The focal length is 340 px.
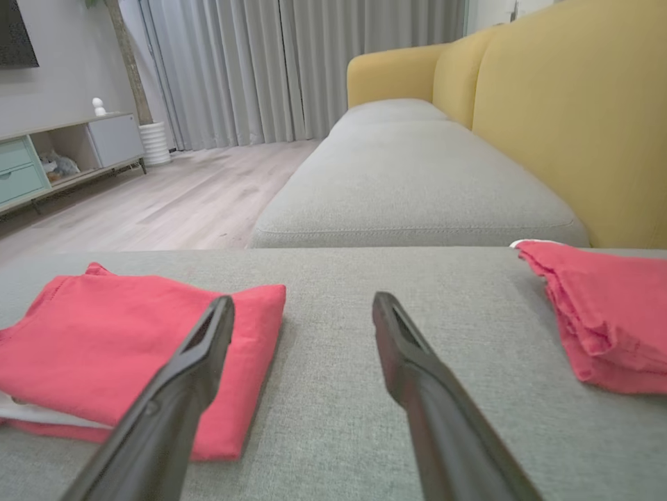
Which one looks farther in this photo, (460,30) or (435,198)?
(460,30)

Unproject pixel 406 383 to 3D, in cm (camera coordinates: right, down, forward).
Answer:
(1.7, 3.1, 7.9)

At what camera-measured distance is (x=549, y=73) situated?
77.5cm

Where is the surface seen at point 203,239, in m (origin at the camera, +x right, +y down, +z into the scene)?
(-0.566, -0.051, 1.458)

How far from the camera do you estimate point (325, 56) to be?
332.1cm

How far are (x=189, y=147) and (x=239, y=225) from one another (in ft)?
8.943

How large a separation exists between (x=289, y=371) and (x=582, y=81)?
721 mm

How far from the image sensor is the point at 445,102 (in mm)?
1919

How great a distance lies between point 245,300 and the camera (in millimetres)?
243

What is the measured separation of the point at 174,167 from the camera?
3.009m

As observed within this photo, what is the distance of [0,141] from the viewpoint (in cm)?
167.1

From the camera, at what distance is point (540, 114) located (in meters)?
0.805

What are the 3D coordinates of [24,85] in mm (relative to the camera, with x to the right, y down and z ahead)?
(-2057, -1111, 2119)

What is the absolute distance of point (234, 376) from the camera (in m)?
0.192

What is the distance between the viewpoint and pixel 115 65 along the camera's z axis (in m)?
2.956

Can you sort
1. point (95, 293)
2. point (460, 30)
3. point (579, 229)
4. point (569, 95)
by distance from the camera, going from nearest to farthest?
1. point (95, 293)
2. point (579, 229)
3. point (569, 95)
4. point (460, 30)

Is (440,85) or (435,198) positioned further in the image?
(440,85)

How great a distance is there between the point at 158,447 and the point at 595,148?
72.0cm

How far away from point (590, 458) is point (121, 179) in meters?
3.306

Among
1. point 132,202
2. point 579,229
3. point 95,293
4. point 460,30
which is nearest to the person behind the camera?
point 95,293

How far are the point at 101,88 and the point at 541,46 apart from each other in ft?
10.644

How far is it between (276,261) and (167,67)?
396.3 centimetres

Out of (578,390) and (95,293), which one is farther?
(95,293)
